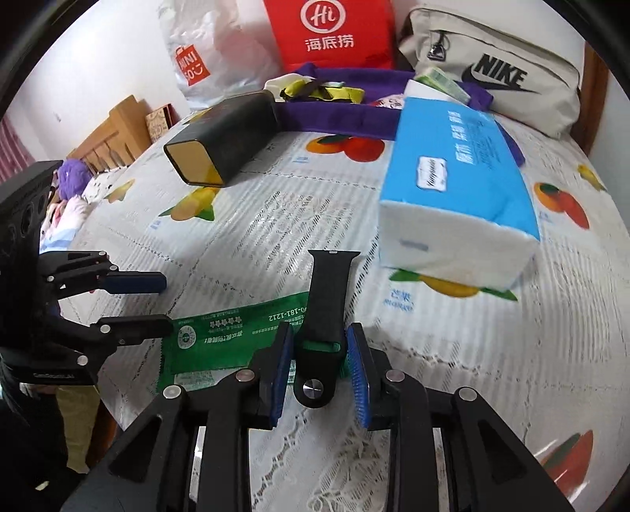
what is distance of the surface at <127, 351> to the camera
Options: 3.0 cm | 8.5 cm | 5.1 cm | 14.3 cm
14.3 cm
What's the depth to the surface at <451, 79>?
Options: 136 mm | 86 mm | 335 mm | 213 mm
213 mm
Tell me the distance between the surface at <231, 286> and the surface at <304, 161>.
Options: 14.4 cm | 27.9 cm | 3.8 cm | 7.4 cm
14.4 cm
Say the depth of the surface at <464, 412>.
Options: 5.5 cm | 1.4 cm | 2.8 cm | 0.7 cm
5.5 cm
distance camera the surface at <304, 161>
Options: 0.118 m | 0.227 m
0.227 m
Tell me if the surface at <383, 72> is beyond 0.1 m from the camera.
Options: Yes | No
Yes
